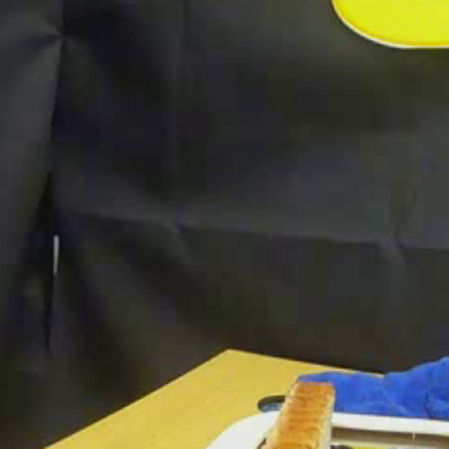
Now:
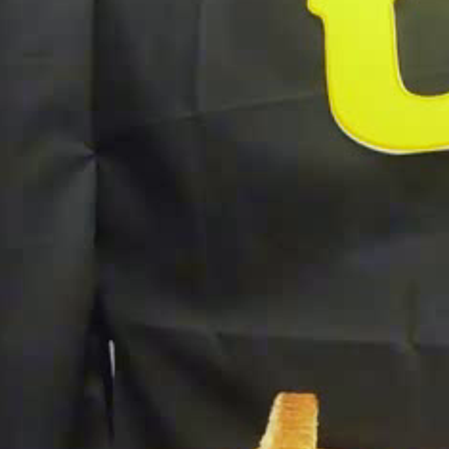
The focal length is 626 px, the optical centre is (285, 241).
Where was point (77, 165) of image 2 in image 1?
[42, 45]
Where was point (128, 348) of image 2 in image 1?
[77, 241]
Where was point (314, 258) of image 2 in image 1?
[295, 153]
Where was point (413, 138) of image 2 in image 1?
[418, 33]
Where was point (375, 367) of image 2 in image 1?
[355, 267]
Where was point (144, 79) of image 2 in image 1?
out of view
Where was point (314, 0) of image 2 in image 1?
out of view
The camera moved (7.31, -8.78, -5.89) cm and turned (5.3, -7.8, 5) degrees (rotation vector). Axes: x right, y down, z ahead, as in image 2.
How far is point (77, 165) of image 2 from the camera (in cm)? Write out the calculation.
Match in image 1: (42, 45)
Lens distortion: too large to triangulate
Depth by eye ≈ 103.6 cm
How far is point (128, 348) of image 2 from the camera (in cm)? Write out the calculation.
Match in image 1: (77, 241)
Lens distortion: too large to triangulate
Depth by eye ≈ 104.4 cm
